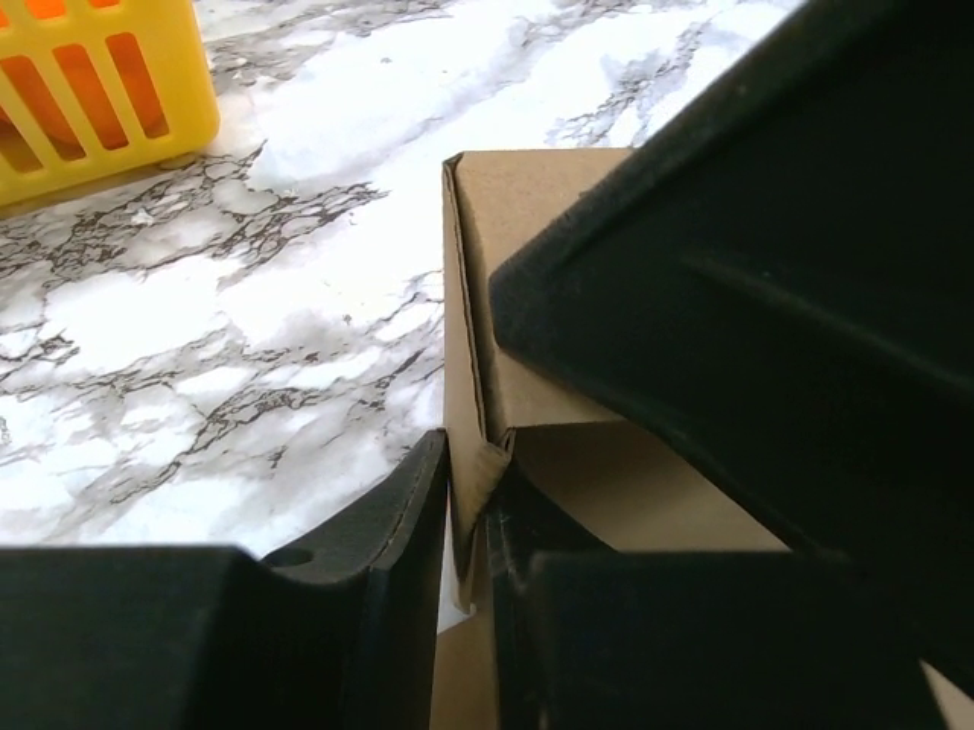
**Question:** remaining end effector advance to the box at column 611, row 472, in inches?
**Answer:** about 0.5 inches

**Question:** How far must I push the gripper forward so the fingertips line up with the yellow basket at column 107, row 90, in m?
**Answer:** about 0.109 meters

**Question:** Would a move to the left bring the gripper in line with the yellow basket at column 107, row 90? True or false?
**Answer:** true

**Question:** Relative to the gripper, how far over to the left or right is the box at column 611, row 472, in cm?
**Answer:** right: 4.3 centimeters

